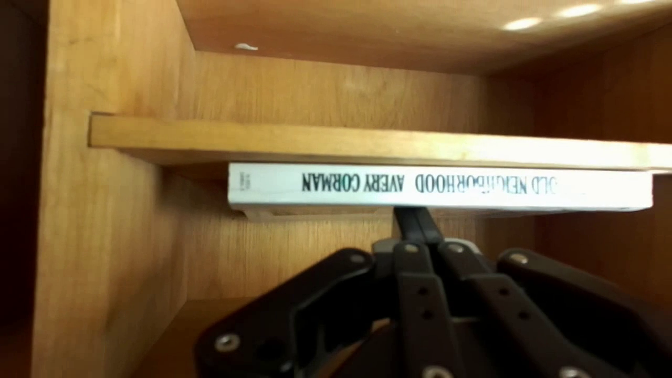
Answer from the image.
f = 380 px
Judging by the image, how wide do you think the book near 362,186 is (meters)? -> 0.015 meters
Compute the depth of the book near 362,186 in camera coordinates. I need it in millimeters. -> 138 millimeters
